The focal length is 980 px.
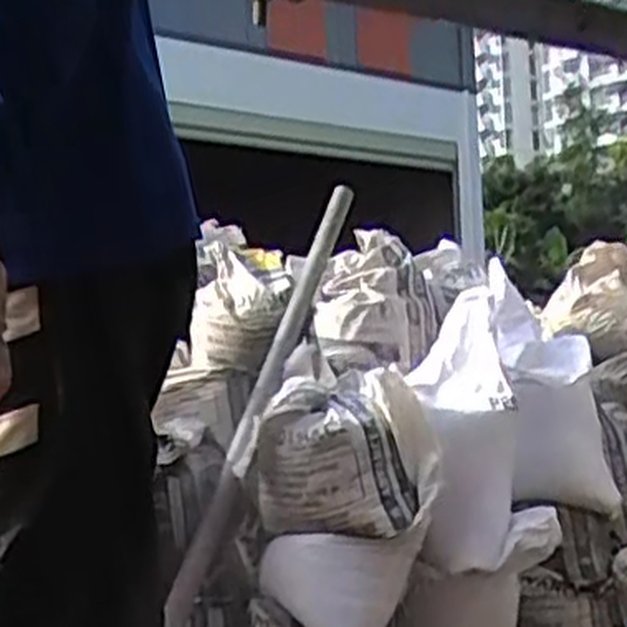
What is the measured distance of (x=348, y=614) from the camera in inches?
71.16

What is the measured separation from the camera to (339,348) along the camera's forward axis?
2.132 m

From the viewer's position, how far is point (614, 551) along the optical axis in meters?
2.192

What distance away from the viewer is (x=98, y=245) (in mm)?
1245

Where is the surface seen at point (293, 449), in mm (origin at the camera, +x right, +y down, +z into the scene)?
(-37, 257, 1854)

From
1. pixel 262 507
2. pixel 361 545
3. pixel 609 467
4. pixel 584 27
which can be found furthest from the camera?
pixel 609 467

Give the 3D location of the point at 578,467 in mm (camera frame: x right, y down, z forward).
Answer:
(589, 343, 2156)

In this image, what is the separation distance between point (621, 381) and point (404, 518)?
0.997 meters

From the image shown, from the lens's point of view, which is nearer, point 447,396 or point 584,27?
point 584,27

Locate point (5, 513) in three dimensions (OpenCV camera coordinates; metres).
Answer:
(-0.280, 0.183, 0.906)

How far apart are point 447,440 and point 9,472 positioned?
112.9 centimetres

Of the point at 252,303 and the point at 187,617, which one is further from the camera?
the point at 252,303

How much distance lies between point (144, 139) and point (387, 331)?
1070mm

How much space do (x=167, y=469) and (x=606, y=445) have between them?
1.025 meters

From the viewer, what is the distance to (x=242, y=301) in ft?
7.680

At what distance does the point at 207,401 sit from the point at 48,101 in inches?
55.37

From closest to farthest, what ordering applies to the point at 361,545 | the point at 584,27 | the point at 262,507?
the point at 584,27, the point at 361,545, the point at 262,507

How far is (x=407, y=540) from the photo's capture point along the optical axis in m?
1.828

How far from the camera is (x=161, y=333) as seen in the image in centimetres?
106.3

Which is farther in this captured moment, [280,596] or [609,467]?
[609,467]

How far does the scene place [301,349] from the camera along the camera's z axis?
7.193 feet

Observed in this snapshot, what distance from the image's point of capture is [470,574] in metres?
1.909

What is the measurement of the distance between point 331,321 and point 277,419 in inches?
14.14
